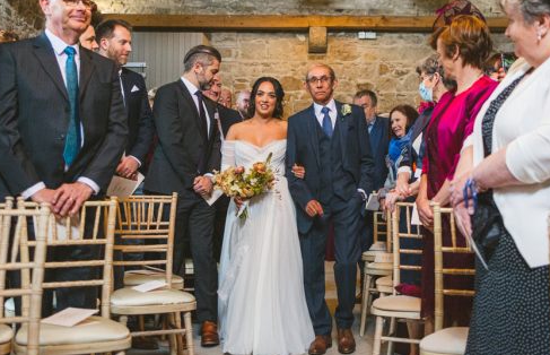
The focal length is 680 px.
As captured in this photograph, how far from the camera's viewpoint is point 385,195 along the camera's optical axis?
506 centimetres

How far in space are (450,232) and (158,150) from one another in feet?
7.99

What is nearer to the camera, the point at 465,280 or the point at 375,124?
the point at 465,280

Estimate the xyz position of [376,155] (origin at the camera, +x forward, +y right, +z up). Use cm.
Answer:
(652, 98, 21)

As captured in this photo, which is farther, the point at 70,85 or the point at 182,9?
the point at 182,9

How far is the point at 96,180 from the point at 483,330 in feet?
6.35

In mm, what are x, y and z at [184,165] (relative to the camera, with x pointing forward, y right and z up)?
(4755, -634, 83)

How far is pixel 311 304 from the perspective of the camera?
4.62 m

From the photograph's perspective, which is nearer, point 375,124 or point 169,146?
point 169,146

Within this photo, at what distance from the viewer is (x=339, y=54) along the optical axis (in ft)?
30.5

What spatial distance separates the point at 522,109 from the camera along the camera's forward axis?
1892 millimetres

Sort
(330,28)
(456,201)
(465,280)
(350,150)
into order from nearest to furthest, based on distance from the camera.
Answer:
(456,201)
(465,280)
(350,150)
(330,28)

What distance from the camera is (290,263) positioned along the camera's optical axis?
15.0 ft

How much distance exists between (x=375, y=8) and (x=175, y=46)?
2.80 m

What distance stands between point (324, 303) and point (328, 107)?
4.45 feet

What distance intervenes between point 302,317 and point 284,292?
0.24 metres

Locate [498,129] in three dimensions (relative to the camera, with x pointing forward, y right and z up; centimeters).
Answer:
(200, 66, 14)

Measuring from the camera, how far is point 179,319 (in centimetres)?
390

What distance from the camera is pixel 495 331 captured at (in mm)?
1978

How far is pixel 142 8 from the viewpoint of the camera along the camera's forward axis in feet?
30.7

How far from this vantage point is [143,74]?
29.4ft

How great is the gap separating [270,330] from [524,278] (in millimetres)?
2692

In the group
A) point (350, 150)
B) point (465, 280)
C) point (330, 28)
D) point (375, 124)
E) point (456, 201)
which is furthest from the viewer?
point (330, 28)
